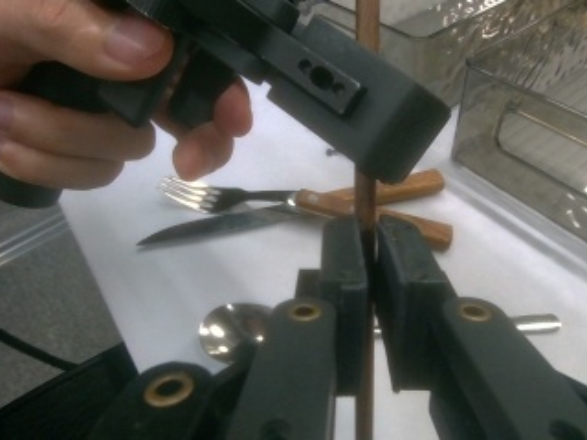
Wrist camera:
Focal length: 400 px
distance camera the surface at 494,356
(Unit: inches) 2.1 in
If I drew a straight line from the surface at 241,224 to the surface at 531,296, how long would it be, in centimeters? 17.9 cm
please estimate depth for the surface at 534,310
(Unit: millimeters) 202 mm
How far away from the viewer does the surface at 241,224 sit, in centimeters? 26.7 cm
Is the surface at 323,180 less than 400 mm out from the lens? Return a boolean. True
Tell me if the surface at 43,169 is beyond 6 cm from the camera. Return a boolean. True
